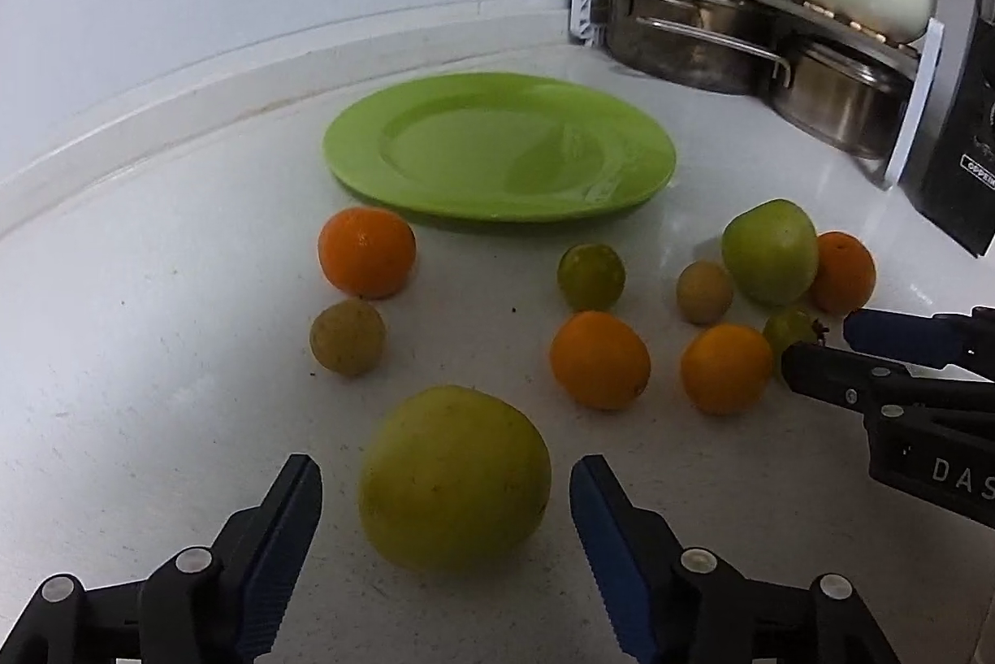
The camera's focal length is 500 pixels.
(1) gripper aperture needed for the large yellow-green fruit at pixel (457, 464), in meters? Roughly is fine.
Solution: 0.05 meters or so.
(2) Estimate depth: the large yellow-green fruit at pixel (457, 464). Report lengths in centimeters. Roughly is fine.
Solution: 11 centimeters.
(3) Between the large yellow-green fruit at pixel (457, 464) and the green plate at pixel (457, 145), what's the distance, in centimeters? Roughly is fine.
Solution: roughly 25 centimeters
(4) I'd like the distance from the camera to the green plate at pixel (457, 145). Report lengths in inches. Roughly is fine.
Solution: About 12 inches from the camera.
